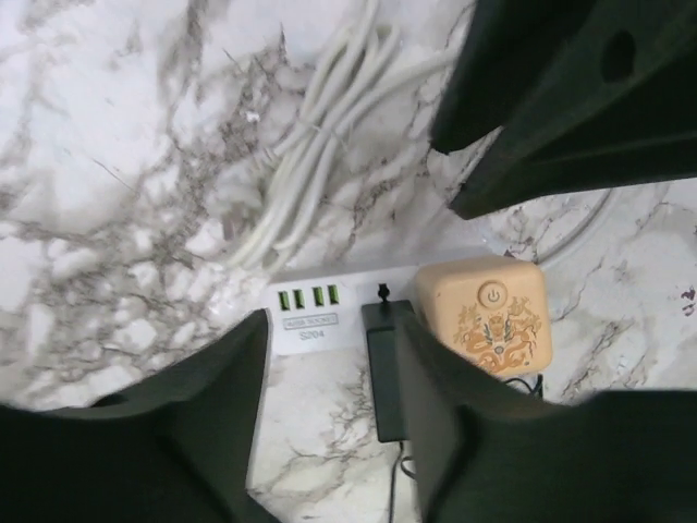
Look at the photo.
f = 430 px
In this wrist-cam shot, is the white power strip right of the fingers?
no
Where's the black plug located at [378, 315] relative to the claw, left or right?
right
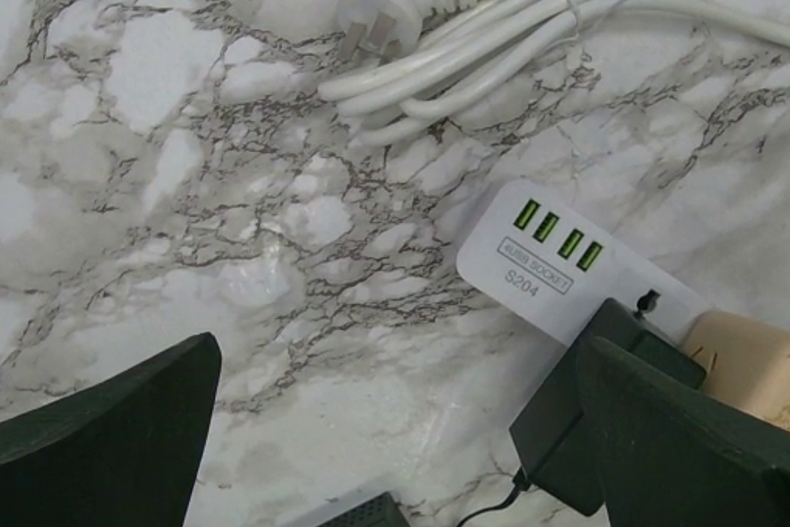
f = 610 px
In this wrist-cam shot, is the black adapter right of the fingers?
yes
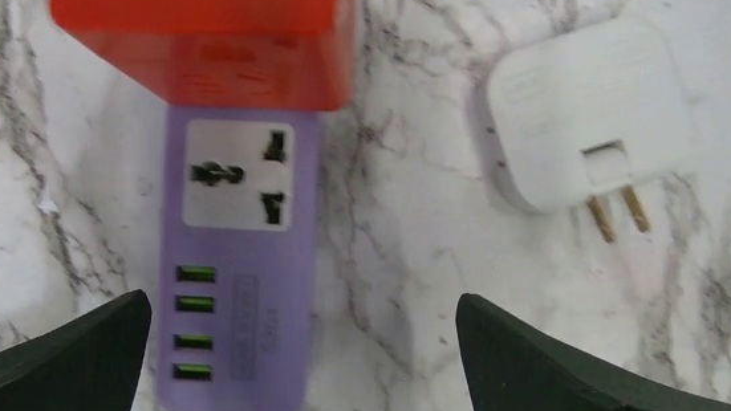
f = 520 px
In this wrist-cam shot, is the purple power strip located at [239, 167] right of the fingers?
no
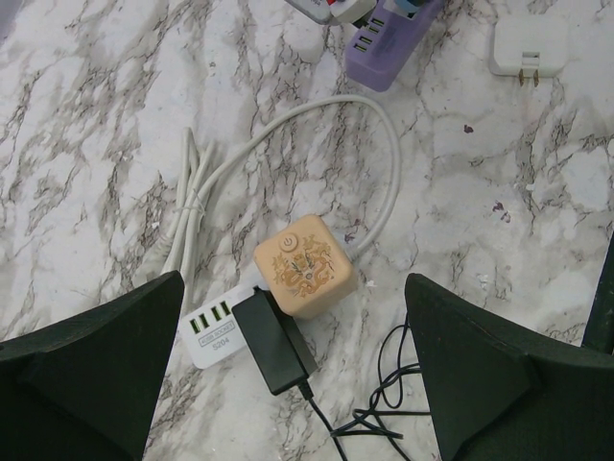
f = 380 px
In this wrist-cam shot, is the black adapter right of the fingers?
no
